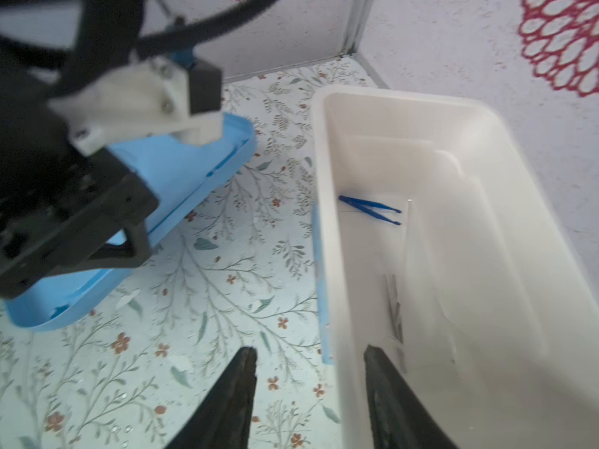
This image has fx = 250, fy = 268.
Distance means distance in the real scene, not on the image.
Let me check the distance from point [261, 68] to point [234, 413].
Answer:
650 millimetres
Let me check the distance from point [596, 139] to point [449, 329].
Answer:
312 millimetres
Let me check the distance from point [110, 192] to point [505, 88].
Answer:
535 millimetres
